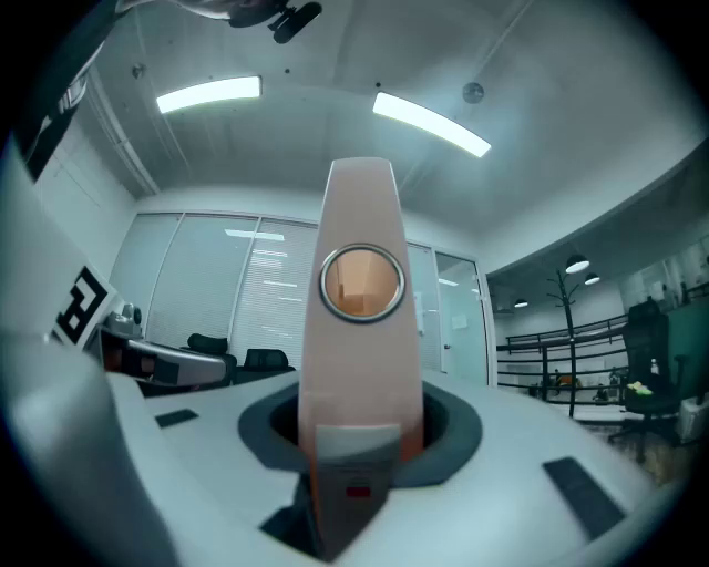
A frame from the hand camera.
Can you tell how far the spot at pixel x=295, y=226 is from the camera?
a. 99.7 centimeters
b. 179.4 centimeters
b
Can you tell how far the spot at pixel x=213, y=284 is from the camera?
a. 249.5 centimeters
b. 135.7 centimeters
b
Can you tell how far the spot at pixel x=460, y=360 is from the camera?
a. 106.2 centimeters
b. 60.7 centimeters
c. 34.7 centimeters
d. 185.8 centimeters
d
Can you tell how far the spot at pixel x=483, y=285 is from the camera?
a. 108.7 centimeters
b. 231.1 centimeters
b
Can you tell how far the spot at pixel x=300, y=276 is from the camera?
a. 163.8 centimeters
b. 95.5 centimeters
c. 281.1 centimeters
a
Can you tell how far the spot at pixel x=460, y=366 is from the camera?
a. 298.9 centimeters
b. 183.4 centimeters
b
